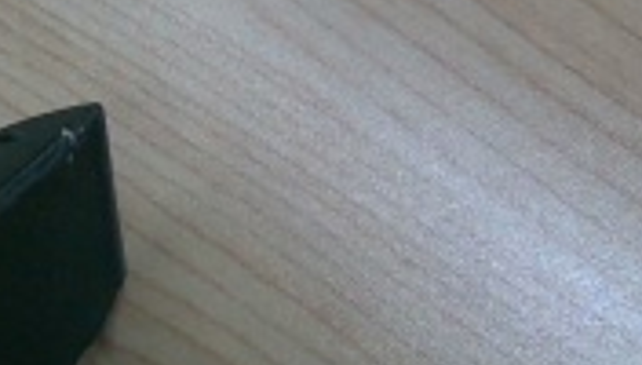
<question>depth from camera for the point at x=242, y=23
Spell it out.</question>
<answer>eleven centimetres</answer>
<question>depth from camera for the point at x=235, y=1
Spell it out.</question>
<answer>twelve centimetres</answer>
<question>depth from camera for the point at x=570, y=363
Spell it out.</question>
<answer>nine centimetres</answer>
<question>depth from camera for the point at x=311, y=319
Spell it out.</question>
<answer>ten centimetres</answer>
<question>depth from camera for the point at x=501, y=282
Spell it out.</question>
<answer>ten centimetres</answer>
